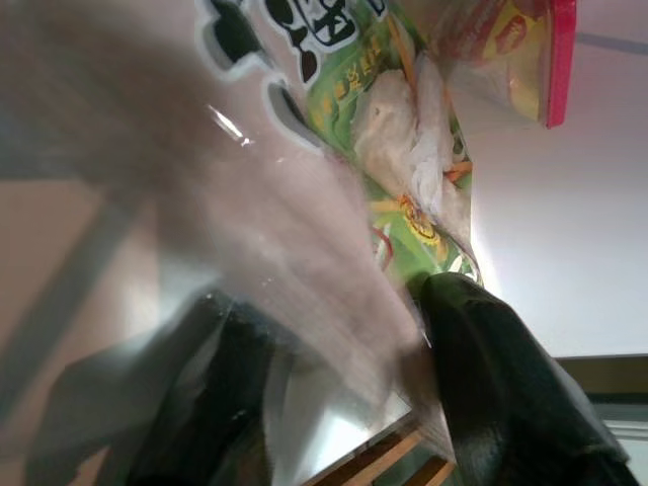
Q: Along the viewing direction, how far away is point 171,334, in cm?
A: Approx. 7.5 cm
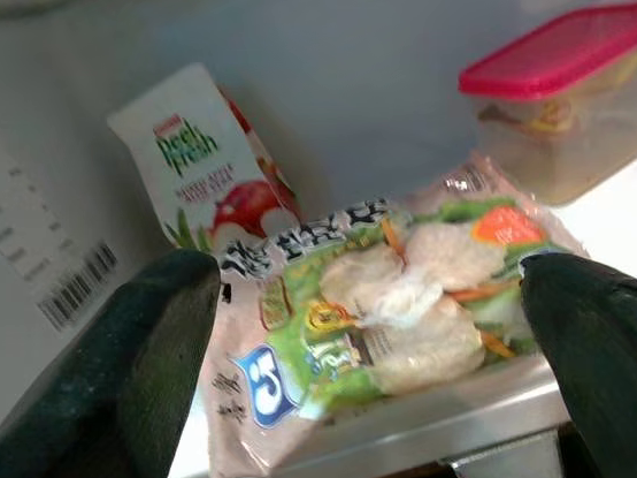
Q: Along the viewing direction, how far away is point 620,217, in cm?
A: Approx. 19.8 cm
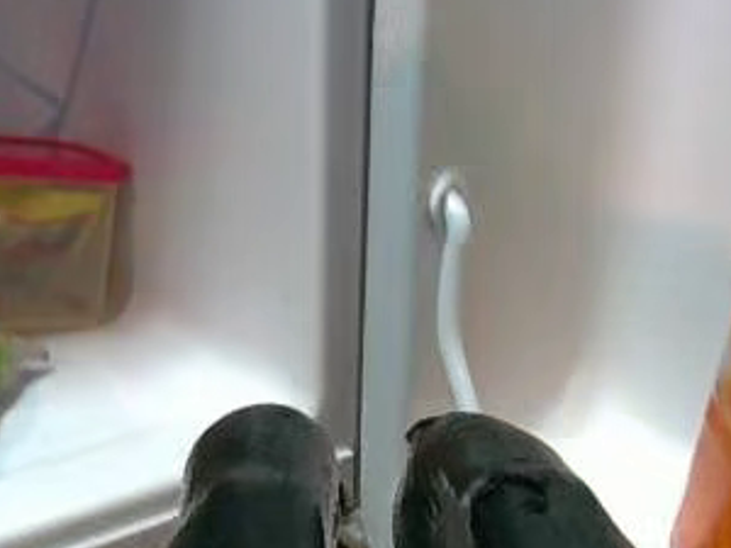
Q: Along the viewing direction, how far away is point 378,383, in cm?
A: Approx. 21.6 cm
